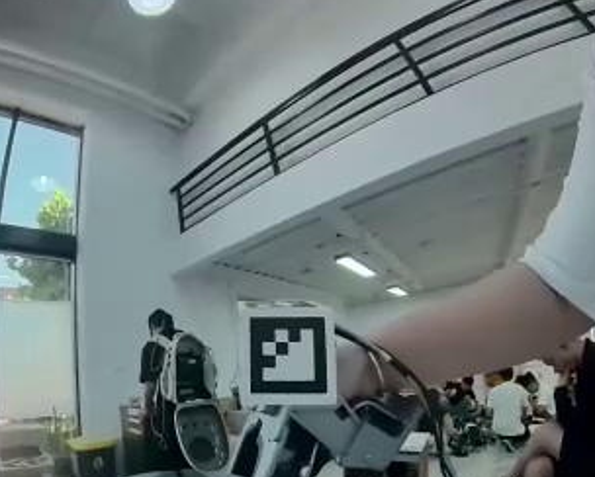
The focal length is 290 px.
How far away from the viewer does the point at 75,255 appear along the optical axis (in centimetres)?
312.3

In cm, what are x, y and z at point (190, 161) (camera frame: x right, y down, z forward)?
(-169.3, -136.6, 489.5)

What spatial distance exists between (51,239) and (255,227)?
8.544ft

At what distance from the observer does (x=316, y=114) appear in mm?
3828

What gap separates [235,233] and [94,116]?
301.6 centimetres

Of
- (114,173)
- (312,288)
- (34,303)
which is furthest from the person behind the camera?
(312,288)

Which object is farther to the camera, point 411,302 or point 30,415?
point 411,302

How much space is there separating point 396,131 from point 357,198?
74.6 centimetres

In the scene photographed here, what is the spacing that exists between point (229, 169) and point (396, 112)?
2290mm

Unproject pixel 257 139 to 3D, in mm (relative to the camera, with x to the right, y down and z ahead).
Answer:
(-478, -1323, 4084)

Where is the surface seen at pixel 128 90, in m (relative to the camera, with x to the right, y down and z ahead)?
(-2.425, -2.528, 4.212)

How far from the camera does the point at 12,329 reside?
2.120 metres

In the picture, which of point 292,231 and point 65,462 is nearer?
point 65,462

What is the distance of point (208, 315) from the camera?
15.045 feet

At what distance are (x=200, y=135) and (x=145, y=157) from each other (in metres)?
0.988

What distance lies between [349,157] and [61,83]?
427.7 centimetres

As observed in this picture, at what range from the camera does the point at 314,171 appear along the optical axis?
341.5 centimetres

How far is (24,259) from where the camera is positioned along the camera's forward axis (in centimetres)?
255.2

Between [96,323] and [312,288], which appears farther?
[312,288]

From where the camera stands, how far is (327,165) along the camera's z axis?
10.976 feet

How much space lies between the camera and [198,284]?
4.622 meters

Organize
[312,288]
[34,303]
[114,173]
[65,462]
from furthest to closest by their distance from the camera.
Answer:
[312,288] → [114,173] → [34,303] → [65,462]

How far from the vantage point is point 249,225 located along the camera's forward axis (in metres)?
3.678
